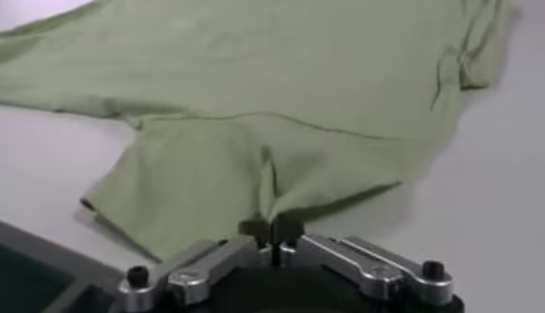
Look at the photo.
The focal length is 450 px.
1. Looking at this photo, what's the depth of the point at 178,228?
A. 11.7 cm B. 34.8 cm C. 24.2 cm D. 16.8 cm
C
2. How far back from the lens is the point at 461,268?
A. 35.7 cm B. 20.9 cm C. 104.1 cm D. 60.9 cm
B
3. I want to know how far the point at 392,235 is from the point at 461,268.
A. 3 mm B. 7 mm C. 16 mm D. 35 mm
D
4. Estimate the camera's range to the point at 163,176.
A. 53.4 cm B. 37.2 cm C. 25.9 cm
C
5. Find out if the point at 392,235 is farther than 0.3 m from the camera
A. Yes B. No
B
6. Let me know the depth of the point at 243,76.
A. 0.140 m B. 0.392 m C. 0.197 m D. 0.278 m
B
